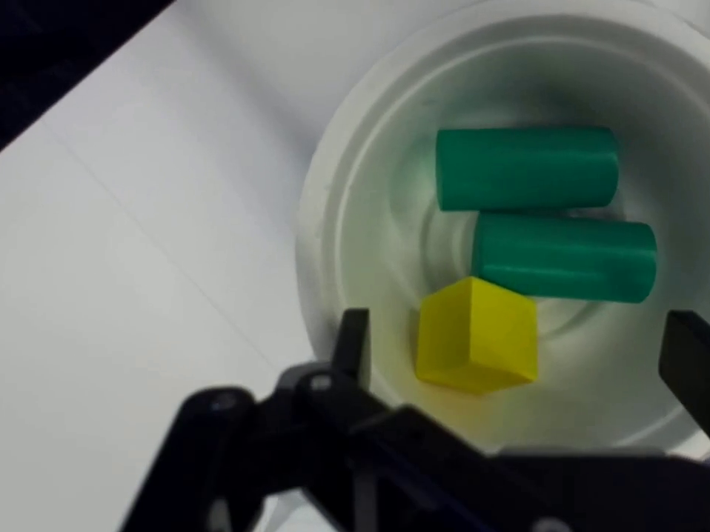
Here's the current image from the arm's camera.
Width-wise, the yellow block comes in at 41 millimetres.
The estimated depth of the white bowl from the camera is 173 millimetres.
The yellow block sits 172 millimetres from the camera.
